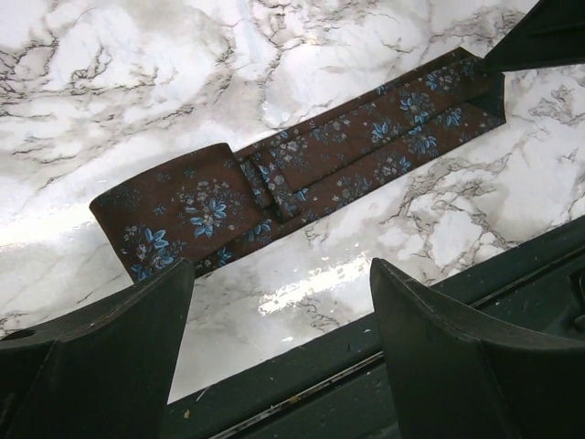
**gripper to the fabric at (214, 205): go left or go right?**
left

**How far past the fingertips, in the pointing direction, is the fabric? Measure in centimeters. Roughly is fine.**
4

